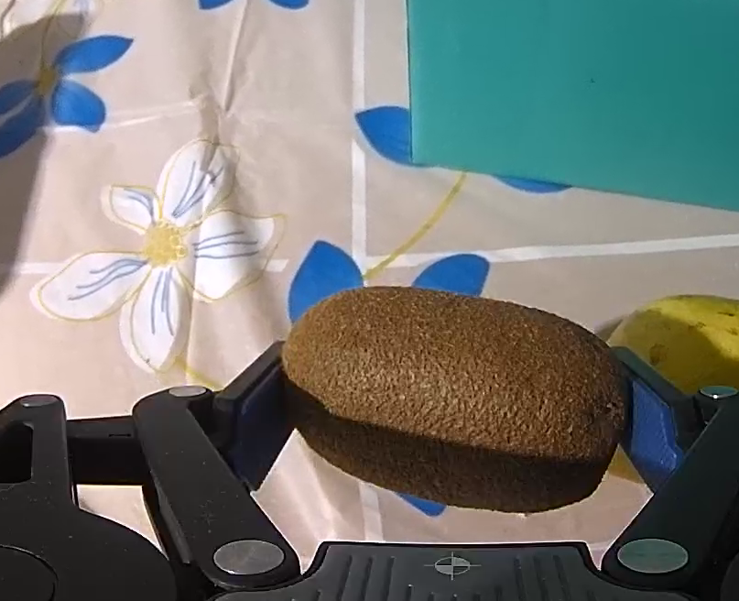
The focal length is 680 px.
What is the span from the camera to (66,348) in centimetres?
25.8

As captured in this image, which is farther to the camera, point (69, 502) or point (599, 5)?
point (599, 5)

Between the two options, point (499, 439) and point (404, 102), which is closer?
point (499, 439)

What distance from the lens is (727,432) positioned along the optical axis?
0.277 ft

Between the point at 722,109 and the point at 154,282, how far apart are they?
232 mm

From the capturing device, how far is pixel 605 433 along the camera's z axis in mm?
116

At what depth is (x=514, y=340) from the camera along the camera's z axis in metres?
0.12

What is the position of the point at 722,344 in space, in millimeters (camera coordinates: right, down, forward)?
(100, 15, 178)

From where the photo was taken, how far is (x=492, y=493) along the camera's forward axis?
0.400 ft

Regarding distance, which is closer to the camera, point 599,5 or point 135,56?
point 599,5

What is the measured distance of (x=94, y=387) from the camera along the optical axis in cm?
24.8

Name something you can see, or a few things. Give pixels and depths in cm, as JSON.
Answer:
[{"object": "kiwi", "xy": [455, 395], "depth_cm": 11.6}]

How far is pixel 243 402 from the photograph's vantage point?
112mm

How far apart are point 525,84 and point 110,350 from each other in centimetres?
18.9

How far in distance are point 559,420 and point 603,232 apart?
17.3 cm

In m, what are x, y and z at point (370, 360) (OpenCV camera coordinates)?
(0.000, 0.011, 0.121)

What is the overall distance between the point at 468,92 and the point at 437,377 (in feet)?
0.53

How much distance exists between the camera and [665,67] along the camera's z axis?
213 mm
